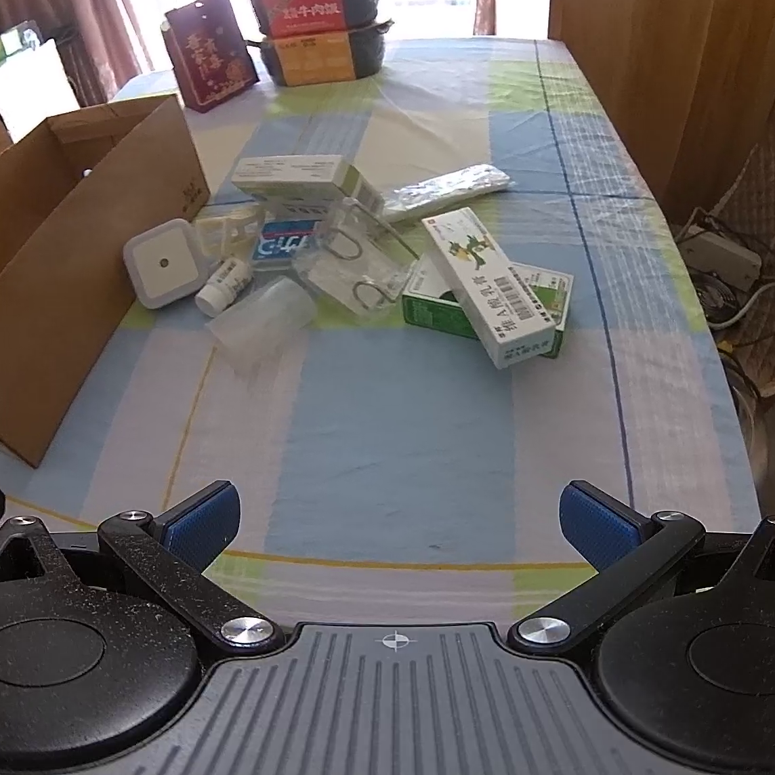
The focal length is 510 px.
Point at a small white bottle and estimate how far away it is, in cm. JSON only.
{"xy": [224, 288], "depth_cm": 38.2}
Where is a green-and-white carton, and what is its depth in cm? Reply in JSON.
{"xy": [495, 288], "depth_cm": 30.9}
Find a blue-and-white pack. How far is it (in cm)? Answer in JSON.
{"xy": [285, 246], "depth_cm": 39.0}
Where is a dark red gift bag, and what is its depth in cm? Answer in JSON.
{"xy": [211, 61], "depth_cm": 57.8}
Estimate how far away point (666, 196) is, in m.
0.930
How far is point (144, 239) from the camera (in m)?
0.374
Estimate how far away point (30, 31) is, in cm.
98.8
